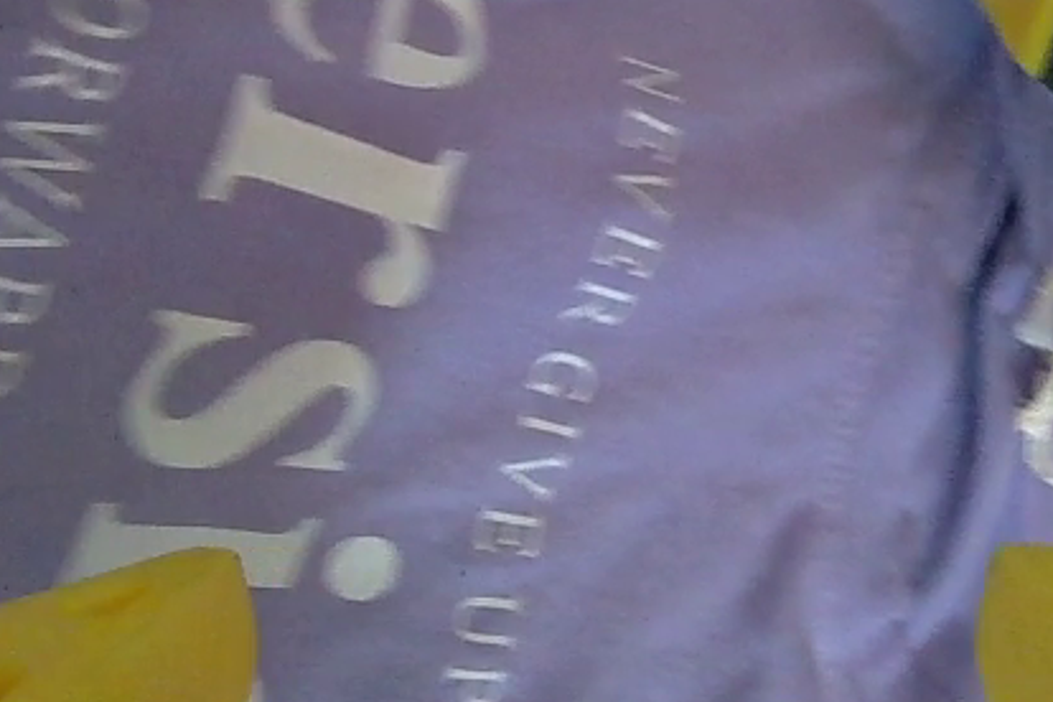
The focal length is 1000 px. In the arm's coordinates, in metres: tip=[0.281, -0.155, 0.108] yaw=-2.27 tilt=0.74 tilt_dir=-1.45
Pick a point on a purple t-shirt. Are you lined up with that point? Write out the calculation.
Purple t-shirt: at (413, 130)
Spot straight below the gripper: (364, 476)
Error right in the image ≈ 0.008 m
Error up in the image ≈ 0.055 m
Image right, in the arm's axes = (cos(yaw), sin(yaw)) = (cos(-2.27), sin(-2.27)) = (-0.644, -0.765)
Image up, in the arm's axes = (-sin(yaw), cos(yaw)) = (0.765, -0.644)
Move = error right · image right + error up · image up = 0.008 · (-0.644, -0.765) + 0.055 · (0.765, -0.644) = (0.037, -0.042) m
New position = tip + move = (0.281, -0.155) + (0.037, -0.042) = (0.318, -0.197) m
Length of the move = √(0.037² + (-0.042)²) = 0.056 m
Lined up (within 0.02 m)? 0.056 ≥ 0.02, so no
